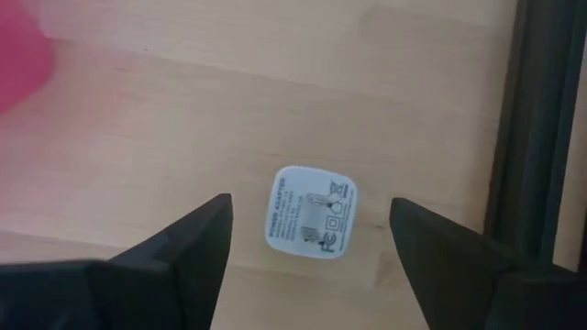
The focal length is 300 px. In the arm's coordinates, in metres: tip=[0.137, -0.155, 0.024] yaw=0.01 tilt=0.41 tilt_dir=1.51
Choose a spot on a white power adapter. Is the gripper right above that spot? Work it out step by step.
White power adapter: pixel (312, 213)
Going straight down, the gripper lands at: (314, 207)
Error right in the image ≈ -0.001 m
Error up in the image ≈ -0.003 m
Image right, in the arm's axes = (cos(yaw), sin(yaw)) = (cos(0.01), sin(0.01)) = (1.000, 0.010)
Image up, in the arm's axes = (-sin(yaw), cos(yaw)) = (-0.010, 1.000)
Move = error right × image right + error up × image up = -0.001 × (1.000, 0.010) + (-0.003) × (-0.010, 1.000) = (-0.001, -0.003) m
New position = tip + move = (0.137, -0.155) + (-0.001, -0.003) = (0.136, -0.158) m
Distance to move = √((-0.001)² + (-0.003)²) = 0.003 m
Lined up (within 0.02 m)? 0.003 < 0.02, so yes
